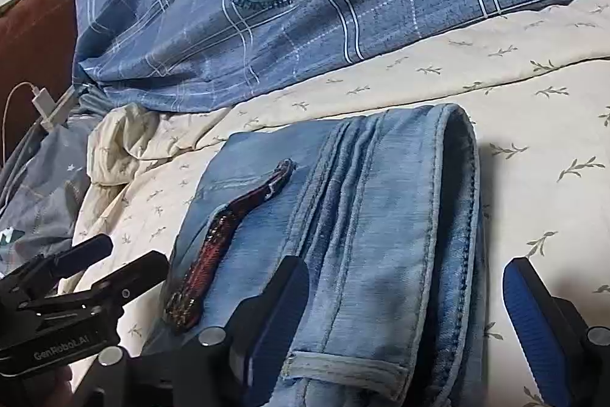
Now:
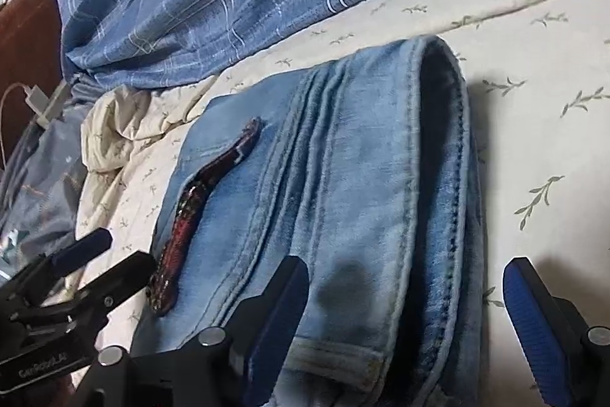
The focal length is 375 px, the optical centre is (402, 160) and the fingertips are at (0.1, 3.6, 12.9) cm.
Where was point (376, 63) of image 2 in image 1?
[405, 124]
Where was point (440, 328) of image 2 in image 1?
[451, 352]
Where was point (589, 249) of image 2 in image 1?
[575, 293]
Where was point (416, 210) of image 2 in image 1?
[434, 254]
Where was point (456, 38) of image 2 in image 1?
[467, 102]
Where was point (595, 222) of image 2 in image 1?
[581, 271]
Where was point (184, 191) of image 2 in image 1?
[214, 219]
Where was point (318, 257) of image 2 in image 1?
[346, 289]
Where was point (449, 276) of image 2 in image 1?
[459, 309]
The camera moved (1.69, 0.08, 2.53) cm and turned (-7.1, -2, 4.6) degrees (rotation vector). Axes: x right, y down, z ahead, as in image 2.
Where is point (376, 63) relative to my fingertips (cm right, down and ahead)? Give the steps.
Match in image 1: (405, 124)
Lens distortion: small
Corrected for the turn = (405, 124) rotated by (7.1, 2, -4.6) degrees = (413, 76)
Disparity in x = 413 - 376 = 37 px
Pixels from centre = 413 - 402 = 11 px
Depth = (focal length * move right - pixels from centre * move ahead) / disparity = (375 * 1.69 - 11 * 2.53) / 37 = (633.75 - 27.83) / 37 = 605.92 / 37 = 16.4 cm
Right of the camera ~ -1.2 cm
Down from the camera ~ -4.4 cm
Offset = (right, down, depth) - fingertips = (-1.2, -4.4, 16.4) - (0.1, 3.6, 12.9) = (-1.3, -8.0, 3.5) cm
Would the fingertips close on that exact spot? no
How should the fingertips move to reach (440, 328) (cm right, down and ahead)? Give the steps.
Match in image 1: (451, 352)
Lens distortion: too large to triangulate
Estimated depth ~ 11.6 cm
Right of the camera ~ 1.3 cm
Down from the camera ~ 5.6 cm
Offset = (right, down, depth) - fingertips = (1.3, 5.6, 11.6) - (0.1, 3.6, 12.9) = (1.2, 2.0, -1.3) cm
Would the fingertips close on that exact spot? maybe
